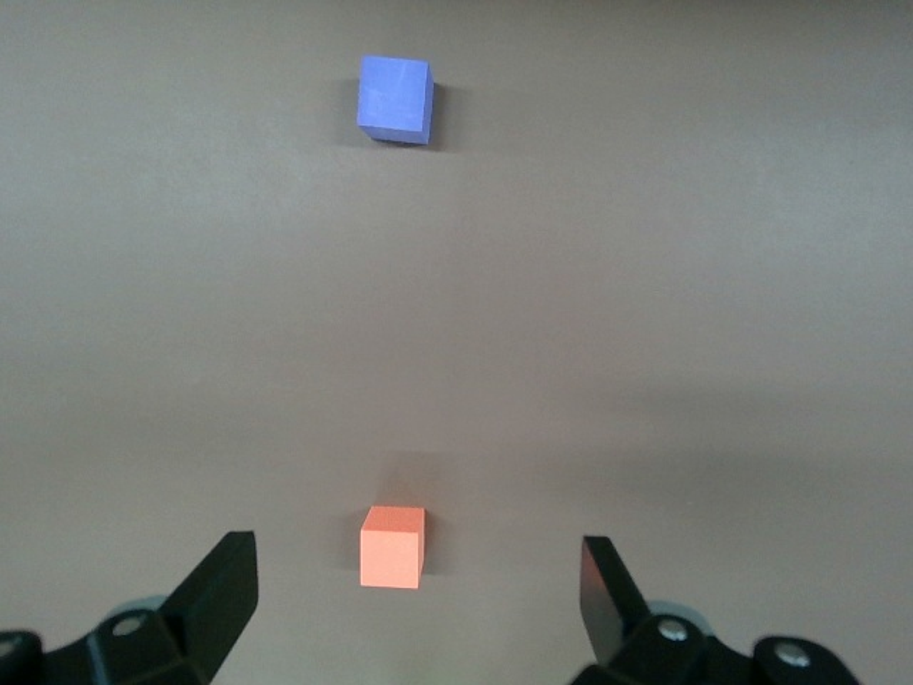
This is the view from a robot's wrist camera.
Q: The blue block seen at (397,86) — how far ahead of the fingertips along the approach axis? In m, please. No need to be exact.
A: About 0.36m
Q: How much up or down, in end-effector terms, separates the jaws' aim from the blue block seen at (397,86)? In m, please. No need to be exact.
A: Up 0.25m
Q: hmm, the orange block seen at (394,528)... left of my hand or right?
A: Left
Q: How far apart sideways are the gripper tips and the blue block seen at (397,86), and in what direction? In m, please. No need to be exact.
A: Left 0.04m
Q: Robot self-check: advance 0.8m in gripper direction; still short of the orange block seen at (394,528)?
A: Nope
